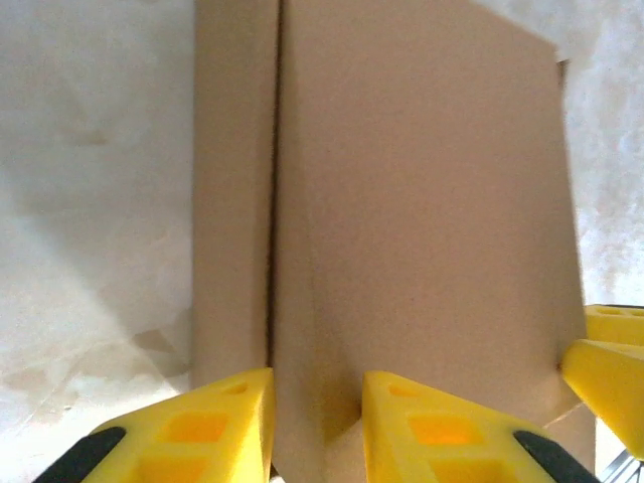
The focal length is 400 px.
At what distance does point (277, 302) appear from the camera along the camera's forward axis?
10.0cm

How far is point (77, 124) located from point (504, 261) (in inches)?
5.72

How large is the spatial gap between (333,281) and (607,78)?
361mm

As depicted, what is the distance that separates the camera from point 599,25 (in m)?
0.300

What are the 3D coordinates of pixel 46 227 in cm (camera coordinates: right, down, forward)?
(-8.0, -0.5, 11.7)

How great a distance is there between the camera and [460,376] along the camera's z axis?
0.119m

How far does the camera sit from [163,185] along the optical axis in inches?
5.31

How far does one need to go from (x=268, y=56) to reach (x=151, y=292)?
8.8cm

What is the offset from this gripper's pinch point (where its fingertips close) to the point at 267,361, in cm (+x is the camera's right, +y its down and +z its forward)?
(-1.3, -0.4, 1.0)

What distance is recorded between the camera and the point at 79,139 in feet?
0.389

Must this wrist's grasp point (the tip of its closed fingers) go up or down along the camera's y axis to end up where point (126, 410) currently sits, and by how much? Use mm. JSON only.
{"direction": "down", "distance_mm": 24}

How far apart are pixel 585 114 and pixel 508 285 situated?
255 mm

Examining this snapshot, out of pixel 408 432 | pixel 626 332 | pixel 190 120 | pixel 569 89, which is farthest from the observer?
pixel 569 89

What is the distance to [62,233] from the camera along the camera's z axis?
4.72 inches

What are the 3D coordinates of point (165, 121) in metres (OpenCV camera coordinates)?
(-0.050, -0.041, 0.132)

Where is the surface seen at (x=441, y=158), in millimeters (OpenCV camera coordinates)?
(39, -27, 122)

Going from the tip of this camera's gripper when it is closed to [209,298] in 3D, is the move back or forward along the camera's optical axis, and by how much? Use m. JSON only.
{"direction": "forward", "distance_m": 0.035}

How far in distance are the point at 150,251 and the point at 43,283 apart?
0.106 ft

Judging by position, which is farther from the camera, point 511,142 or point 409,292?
point 511,142

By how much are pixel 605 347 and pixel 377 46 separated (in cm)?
13.0

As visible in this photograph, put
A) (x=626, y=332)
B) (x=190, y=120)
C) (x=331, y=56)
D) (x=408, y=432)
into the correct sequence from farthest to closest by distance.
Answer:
(x=626, y=332) > (x=190, y=120) > (x=331, y=56) > (x=408, y=432)

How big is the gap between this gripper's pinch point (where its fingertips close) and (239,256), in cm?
4.1

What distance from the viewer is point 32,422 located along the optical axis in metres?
0.123

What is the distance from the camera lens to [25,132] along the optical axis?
0.111m

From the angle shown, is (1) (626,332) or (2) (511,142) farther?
(1) (626,332)

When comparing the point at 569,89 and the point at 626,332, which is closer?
the point at 626,332

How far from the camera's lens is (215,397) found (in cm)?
7.5
